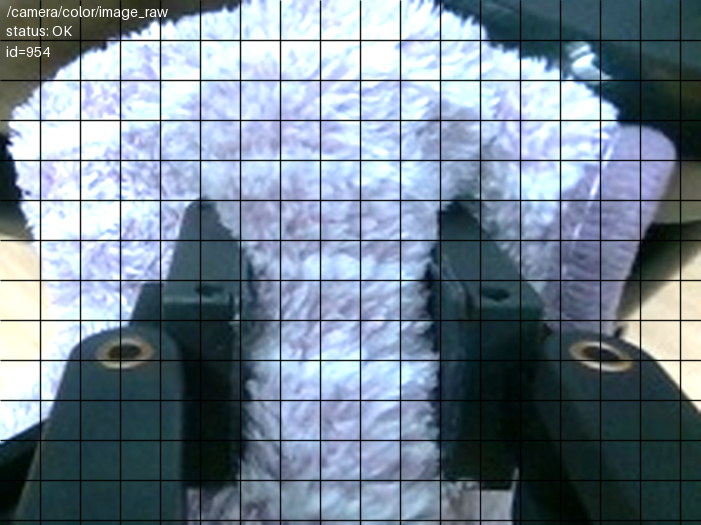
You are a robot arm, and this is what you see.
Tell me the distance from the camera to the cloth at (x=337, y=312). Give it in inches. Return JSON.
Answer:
{"value_in": 3.4}
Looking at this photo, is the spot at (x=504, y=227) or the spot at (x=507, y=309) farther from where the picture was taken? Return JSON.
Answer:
{"value": "spot at (x=504, y=227)"}
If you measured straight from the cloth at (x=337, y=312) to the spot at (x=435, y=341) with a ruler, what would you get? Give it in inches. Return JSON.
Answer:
{"value_in": 0.5}
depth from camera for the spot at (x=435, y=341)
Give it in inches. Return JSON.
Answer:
{"value_in": 3.5}
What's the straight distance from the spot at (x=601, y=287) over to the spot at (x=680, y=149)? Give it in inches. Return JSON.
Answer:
{"value_in": 0.9}
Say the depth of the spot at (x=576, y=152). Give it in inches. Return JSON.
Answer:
{"value_in": 3.7}
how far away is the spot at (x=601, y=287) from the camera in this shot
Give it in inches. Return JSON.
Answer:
{"value_in": 4.0}
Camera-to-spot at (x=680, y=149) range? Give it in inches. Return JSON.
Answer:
{"value_in": 4.1}
